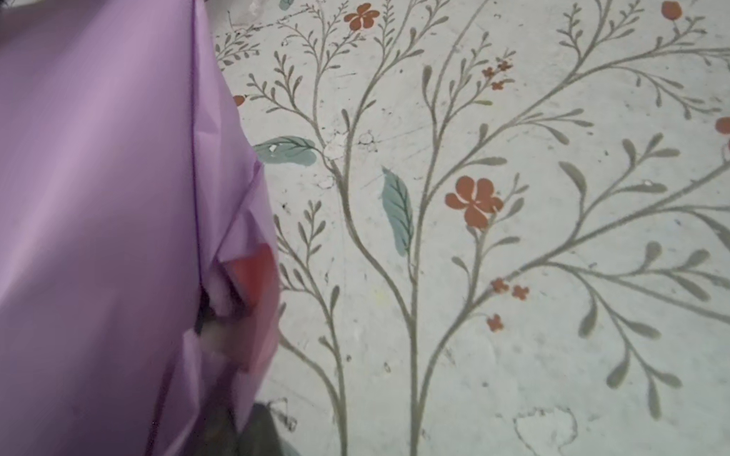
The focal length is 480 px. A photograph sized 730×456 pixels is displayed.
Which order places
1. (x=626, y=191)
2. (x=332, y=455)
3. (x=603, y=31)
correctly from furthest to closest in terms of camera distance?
1. (x=603, y=31)
2. (x=626, y=191)
3. (x=332, y=455)

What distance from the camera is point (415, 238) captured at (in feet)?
0.499

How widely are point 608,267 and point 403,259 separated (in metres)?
0.051

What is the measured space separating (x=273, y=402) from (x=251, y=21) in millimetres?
150

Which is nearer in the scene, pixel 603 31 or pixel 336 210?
pixel 336 210

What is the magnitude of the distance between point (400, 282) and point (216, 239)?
5.4 centimetres

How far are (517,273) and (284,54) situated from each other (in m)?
0.115

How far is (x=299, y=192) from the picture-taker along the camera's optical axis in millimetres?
162

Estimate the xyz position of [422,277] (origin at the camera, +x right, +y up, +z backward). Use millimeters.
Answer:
(14, -12, -147)

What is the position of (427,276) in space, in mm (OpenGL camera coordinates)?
(16, -12, -147)

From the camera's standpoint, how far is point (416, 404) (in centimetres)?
13.3

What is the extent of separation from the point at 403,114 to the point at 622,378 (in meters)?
0.090

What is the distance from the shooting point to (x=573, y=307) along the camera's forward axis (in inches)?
5.55

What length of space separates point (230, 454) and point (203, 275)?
0.190ft

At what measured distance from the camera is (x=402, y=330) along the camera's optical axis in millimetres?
141

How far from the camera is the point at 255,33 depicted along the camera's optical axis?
0.198 metres

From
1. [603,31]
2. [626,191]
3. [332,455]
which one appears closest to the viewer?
[332,455]

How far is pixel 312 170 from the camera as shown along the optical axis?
0.542 ft

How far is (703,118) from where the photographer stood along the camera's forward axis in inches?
6.36

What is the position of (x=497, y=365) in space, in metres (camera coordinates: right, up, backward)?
(0.030, -0.031, -0.136)

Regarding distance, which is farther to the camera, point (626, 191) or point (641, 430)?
point (626, 191)

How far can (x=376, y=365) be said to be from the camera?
5.41 inches
